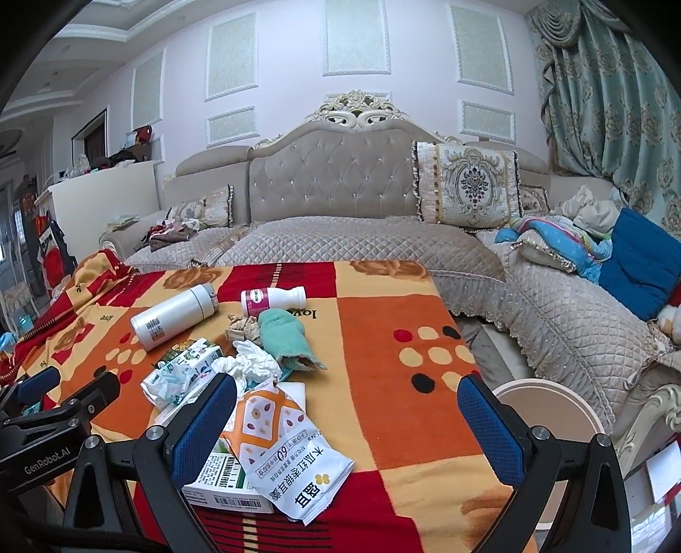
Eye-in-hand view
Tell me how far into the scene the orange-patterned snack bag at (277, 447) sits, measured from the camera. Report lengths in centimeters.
Approx. 17.7 cm.
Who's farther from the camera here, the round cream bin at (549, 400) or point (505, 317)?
Point (505, 317).
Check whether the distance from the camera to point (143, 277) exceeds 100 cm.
No.
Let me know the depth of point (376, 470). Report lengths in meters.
Approx. 0.204 m.
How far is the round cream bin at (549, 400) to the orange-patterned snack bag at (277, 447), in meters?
Approx. 0.447 m.
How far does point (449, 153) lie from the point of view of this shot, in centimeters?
Approx. 123.9 cm.
